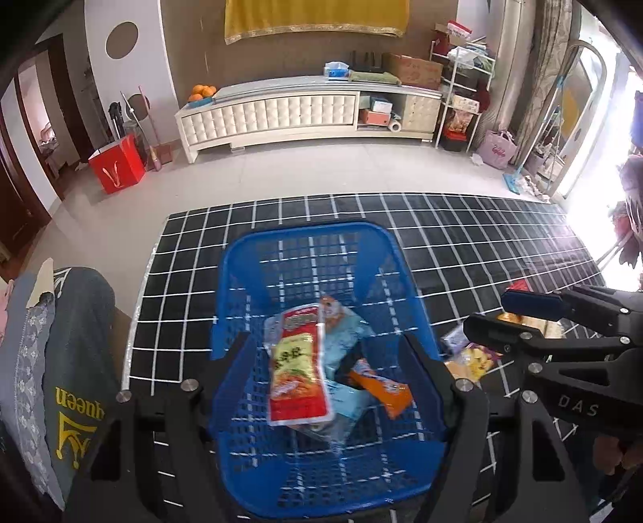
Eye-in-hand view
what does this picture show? black grippers around a blue basket of colourful packets on a black gridded table in a room with a white cabinet at the back.
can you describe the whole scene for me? a blue plastic basket holding a few snack-style packets sits on a black table with a white grid, and more packets lie on the table to its right. black robotic grippers reach in from the bottom of the view. behind the table there's a pale tiled floor, a long white cabinet against the wall and a white wire shelf full of odds and ends.
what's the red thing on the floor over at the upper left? a red bag
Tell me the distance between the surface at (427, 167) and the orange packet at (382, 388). 1.48 metres
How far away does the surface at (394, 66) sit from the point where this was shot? 1.15 metres
